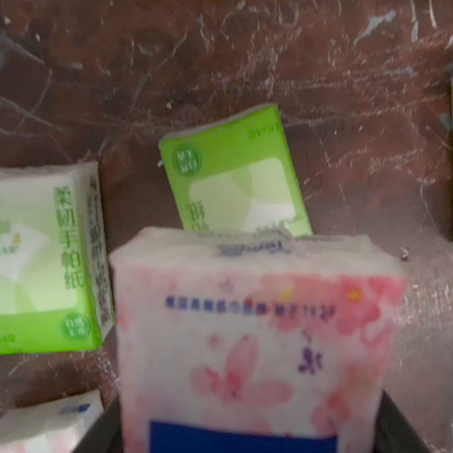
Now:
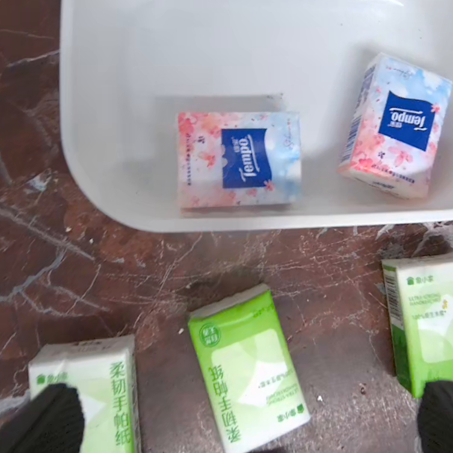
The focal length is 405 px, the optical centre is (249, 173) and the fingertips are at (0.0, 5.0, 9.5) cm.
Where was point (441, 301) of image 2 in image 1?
out of view
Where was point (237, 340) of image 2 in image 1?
[225, 169]
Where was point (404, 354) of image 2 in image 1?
out of view
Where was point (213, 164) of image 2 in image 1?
out of view
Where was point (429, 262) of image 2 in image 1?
out of view
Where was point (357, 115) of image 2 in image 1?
out of view
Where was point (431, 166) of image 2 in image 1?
out of view
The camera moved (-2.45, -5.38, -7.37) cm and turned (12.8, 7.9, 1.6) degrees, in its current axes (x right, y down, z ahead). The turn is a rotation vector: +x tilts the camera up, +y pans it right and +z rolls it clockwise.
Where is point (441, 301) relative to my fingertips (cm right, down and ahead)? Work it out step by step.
In image 1: out of view, so can't triangulate
Depth: about 24.6 cm
Right of the camera: about 11.7 cm
Down from the camera: about 7.2 cm
From the fingertips = (right, down, depth) - fingertips = (11.7, 7.2, 24.6) - (0.0, 5.0, 9.5) = (11.7, 2.2, 15.1) cm
If I closed now, would that point be between the fingertips? no
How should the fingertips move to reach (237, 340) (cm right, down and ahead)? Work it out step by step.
In image 1: (225, 169)
Lens distortion: small, but non-square pixels can throw off triangulation
Depth: about 22.9 cm
Right of the camera: about -0.6 cm
Down from the camera: about 8.8 cm
From the fingertips = (right, down, depth) - fingertips = (-0.6, 8.8, 22.9) - (0.0, 5.0, 9.5) = (-0.6, 3.8, 13.4) cm
If I closed now, would that point be between the fingertips? no
